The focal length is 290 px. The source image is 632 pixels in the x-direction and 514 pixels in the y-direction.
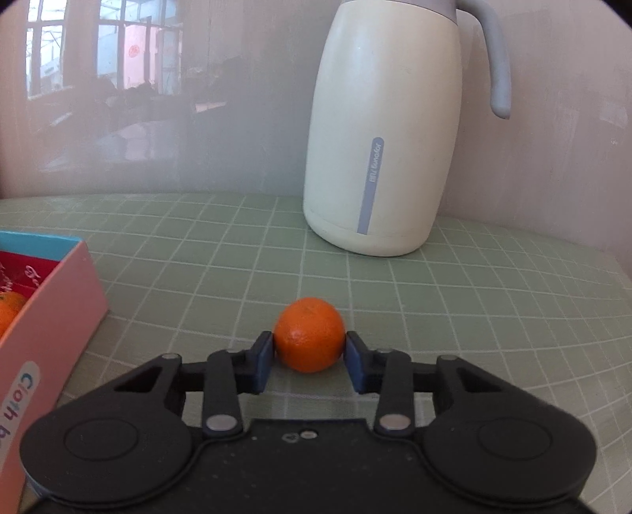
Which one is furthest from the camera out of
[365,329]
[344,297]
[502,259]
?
[502,259]

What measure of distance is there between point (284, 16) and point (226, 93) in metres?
0.112

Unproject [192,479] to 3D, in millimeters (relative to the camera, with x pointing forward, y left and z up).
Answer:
(39, 20, -37)

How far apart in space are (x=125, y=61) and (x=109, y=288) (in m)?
0.295

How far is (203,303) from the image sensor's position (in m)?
0.188

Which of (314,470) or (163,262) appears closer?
(314,470)

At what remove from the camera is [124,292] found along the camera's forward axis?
18.6 cm

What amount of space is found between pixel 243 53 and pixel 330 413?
0.340 m

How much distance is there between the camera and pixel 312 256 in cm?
24.0

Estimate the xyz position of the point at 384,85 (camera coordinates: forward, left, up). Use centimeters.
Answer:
(16.9, -5.1, 12.6)

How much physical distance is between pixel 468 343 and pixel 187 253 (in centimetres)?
22.5

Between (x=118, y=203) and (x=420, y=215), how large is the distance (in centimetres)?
32.9

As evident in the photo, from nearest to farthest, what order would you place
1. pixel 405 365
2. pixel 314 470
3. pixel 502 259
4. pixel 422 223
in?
pixel 314 470 < pixel 405 365 < pixel 422 223 < pixel 502 259

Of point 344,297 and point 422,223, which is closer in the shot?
point 344,297

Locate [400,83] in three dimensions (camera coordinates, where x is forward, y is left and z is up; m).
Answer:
(0.166, -0.063, 0.127)

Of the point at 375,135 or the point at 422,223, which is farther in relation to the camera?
the point at 422,223

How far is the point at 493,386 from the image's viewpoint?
0.068m

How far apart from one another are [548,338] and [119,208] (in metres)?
0.447

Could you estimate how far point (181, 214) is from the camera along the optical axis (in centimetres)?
28.0

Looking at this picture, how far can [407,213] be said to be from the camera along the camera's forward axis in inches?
8.67

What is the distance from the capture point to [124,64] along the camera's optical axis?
250 millimetres

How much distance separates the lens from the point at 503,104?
0.562 ft

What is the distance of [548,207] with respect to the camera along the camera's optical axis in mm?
321
